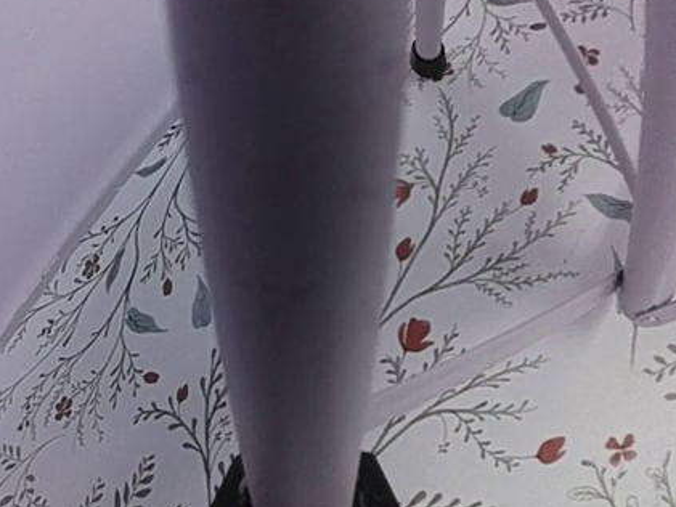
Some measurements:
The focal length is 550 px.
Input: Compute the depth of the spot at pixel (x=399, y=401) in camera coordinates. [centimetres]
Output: 21.1 cm
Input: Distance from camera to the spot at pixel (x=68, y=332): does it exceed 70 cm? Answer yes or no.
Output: no
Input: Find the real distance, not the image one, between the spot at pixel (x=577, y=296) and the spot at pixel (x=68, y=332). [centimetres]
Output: 28.0 cm
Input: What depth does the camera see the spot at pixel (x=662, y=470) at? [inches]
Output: 6.5 in
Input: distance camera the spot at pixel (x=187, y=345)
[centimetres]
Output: 26.9 cm
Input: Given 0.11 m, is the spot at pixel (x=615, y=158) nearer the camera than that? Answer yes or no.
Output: no
